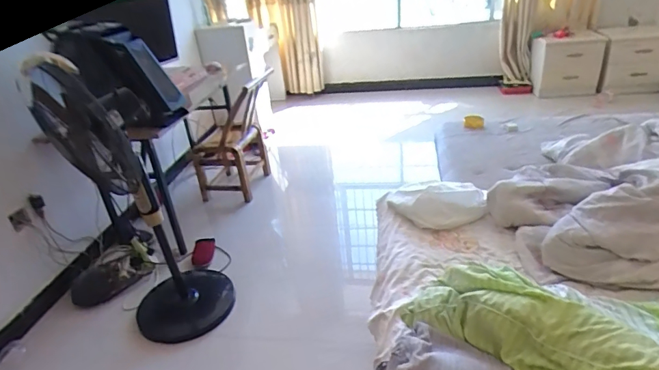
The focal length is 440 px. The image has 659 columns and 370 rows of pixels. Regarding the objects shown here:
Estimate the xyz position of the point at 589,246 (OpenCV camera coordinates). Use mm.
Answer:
(667, 159, 1136)

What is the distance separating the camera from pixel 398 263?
4.031ft

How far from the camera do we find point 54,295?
1.976 metres

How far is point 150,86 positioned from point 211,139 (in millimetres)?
952

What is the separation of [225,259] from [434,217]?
3.617ft

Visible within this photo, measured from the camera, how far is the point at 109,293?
2.034 metres

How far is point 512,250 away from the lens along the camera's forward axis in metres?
1.266

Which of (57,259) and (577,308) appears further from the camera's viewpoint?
(57,259)

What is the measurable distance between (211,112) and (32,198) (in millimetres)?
1121

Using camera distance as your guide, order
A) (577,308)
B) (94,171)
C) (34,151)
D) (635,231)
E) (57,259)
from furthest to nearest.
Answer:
(57,259)
(34,151)
(94,171)
(635,231)
(577,308)

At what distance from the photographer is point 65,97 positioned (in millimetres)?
1250

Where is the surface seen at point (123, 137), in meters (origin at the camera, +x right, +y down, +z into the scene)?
(-0.626, -0.144, 1.347)

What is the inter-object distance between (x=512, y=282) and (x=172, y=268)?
5.095 feet

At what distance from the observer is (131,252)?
6.886 feet

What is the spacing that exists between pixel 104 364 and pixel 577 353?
1.705 m

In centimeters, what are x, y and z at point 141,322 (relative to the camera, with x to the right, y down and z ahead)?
(-78.3, 57.4, 185.0)

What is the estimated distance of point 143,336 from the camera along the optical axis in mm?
1836

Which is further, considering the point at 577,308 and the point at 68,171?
the point at 68,171

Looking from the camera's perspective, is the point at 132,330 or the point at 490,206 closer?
the point at 490,206

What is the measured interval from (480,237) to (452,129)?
103.2cm

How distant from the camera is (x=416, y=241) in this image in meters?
1.303

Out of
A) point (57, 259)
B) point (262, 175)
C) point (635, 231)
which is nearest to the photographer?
point (635, 231)

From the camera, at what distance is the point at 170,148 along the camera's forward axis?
108.50 inches
